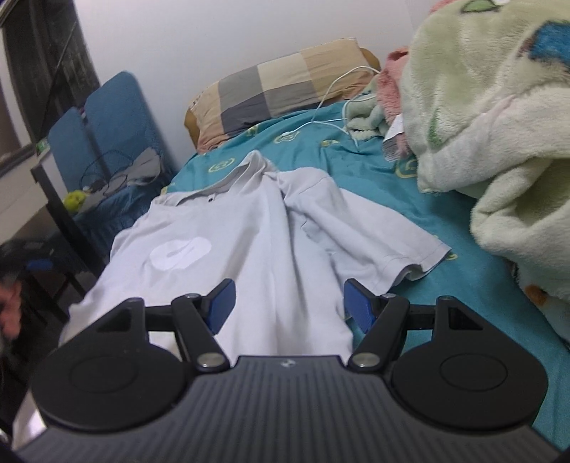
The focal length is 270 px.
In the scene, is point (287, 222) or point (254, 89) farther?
point (254, 89)

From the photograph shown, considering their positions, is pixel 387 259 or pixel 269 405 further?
pixel 387 259

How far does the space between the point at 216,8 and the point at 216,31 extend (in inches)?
4.61

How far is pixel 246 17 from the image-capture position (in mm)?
887

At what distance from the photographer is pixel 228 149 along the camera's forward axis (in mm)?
771

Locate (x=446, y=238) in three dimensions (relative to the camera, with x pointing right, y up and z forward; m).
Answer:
(0.177, -0.019, 0.264)

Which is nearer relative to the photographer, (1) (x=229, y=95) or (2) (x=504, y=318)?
(2) (x=504, y=318)

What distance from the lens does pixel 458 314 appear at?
0.241 ft

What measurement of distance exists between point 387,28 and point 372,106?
0.761 metres

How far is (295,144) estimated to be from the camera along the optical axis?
0.600 m

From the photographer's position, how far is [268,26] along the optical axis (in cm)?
91.0

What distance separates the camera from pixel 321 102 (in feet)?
2.672

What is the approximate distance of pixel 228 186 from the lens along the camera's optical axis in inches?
18.79

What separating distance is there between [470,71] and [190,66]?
3.912ft

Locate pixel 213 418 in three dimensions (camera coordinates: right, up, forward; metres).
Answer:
(-0.015, -0.037, 0.038)

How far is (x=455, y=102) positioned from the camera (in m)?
0.181

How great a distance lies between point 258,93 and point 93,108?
3.165ft

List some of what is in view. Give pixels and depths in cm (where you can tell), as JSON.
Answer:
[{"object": "white cable", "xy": [321, 104]}, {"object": "fluffy pale green blanket", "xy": [499, 118], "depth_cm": 11.6}, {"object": "teal bed sheet", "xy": [399, 167], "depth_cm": 41.8}, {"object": "pale grey polo shirt", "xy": [249, 246], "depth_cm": 31.1}]
